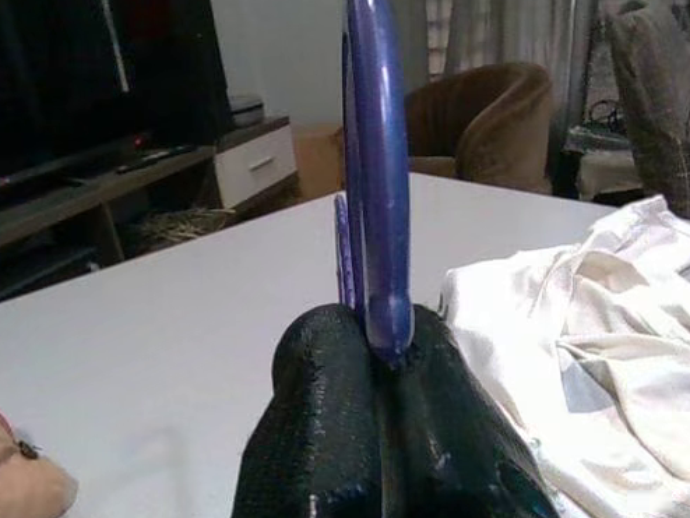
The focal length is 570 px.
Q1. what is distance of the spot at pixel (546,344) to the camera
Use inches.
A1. 13.6 inches

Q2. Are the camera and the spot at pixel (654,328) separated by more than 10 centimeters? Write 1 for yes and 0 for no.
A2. 1

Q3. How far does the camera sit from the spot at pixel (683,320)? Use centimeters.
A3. 33.6 centimeters

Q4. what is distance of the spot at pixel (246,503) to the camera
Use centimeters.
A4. 6.0 centimeters

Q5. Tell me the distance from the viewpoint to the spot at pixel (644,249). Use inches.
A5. 18.9 inches

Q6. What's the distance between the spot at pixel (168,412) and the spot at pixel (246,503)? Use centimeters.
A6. 34.1 centimeters

